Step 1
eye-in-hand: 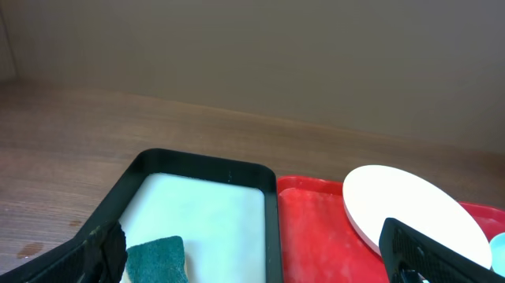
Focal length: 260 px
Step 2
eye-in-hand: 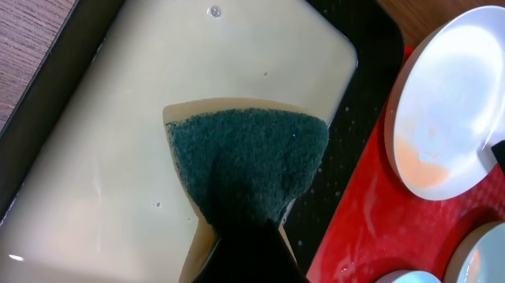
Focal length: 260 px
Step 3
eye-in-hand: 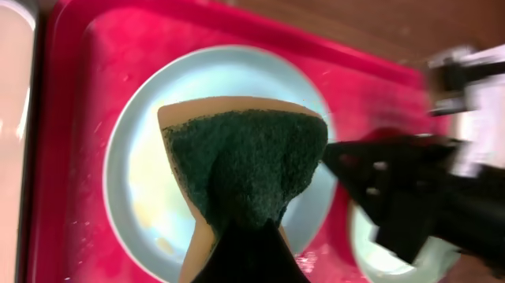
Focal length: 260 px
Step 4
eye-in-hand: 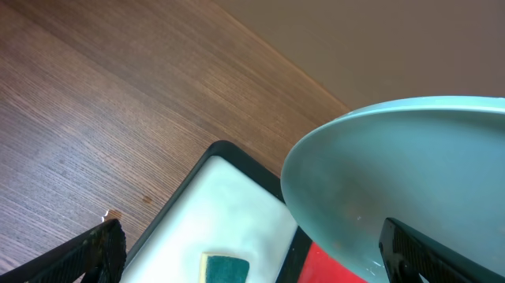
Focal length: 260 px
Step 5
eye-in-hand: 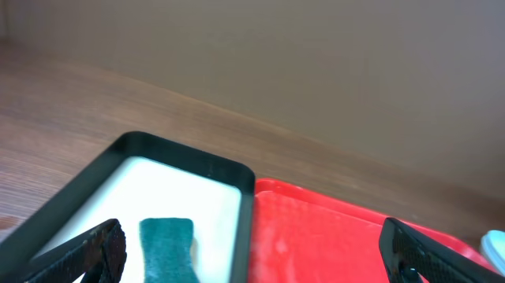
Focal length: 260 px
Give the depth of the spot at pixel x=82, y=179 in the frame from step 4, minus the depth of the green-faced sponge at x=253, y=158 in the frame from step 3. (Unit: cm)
21.0
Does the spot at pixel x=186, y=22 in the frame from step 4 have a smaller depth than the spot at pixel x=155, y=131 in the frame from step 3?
No.
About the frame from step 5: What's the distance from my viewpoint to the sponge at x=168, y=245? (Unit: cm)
23.2
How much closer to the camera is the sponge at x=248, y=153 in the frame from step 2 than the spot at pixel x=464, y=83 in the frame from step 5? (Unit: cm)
48.3
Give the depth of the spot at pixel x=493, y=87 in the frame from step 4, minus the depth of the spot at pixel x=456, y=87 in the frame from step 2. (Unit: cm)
13.6
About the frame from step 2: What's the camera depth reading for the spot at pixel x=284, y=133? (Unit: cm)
8.9
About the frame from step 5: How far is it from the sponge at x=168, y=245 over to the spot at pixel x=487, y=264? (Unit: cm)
49.9
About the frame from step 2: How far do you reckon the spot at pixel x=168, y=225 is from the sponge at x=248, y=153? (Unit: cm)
11.7
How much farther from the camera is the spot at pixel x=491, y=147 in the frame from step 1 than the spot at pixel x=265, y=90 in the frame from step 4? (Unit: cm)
18.6
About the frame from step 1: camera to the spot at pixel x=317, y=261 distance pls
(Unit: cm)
28.5
